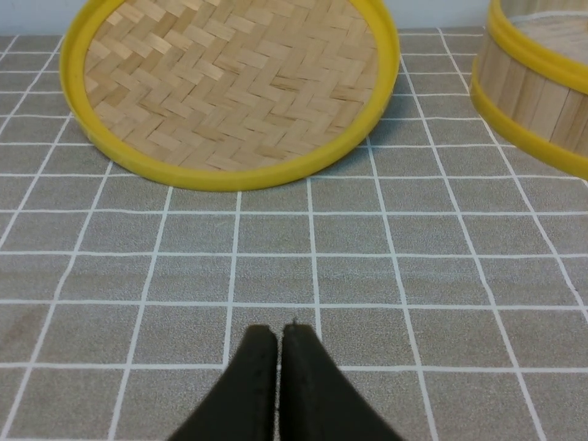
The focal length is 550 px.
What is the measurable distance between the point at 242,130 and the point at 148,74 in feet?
0.300

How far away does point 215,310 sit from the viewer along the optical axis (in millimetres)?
291

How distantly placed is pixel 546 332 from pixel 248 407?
0.254m

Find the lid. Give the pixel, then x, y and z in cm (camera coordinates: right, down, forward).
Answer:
(229, 91), at (-5.1, -10.1, 43.4)

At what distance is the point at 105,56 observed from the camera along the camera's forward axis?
1.398ft

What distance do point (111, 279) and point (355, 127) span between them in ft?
0.644

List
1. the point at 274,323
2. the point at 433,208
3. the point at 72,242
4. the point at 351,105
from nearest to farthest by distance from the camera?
the point at 274,323 → the point at 72,242 → the point at 433,208 → the point at 351,105

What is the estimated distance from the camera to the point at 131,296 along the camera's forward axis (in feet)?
0.973

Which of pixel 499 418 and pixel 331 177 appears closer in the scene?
pixel 499 418

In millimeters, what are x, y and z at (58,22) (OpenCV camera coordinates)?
(-239, -201, 556)

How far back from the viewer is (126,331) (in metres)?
0.279

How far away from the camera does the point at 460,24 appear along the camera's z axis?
1.944 ft

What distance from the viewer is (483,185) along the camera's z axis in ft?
1.265

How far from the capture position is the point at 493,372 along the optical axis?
0.272 m

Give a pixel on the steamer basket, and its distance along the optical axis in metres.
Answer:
[549, 111], 0.392 metres

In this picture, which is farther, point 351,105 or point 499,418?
point 351,105

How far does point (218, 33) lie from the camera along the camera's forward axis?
18.36 inches

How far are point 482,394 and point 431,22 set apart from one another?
43.9 centimetres

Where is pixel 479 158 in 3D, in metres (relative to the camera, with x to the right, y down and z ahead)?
(0.134, -0.045, 0.409)
